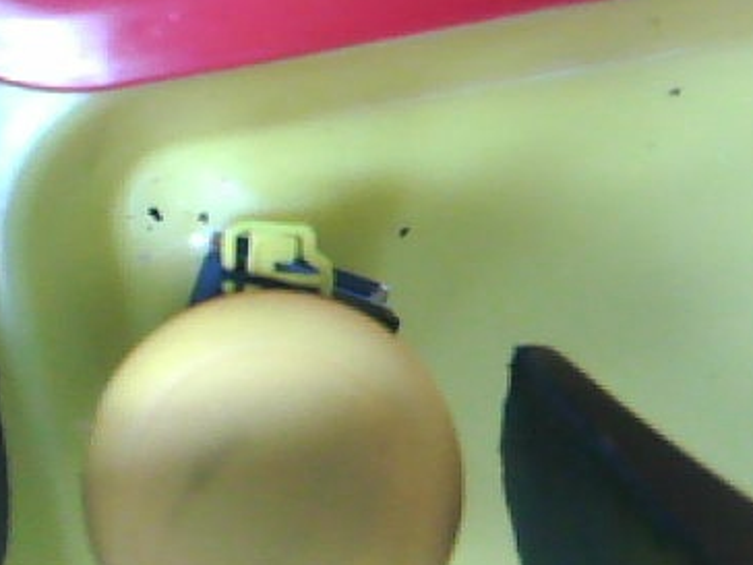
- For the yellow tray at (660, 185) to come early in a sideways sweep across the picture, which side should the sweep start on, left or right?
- Right
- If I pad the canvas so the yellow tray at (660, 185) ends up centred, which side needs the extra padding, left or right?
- Right
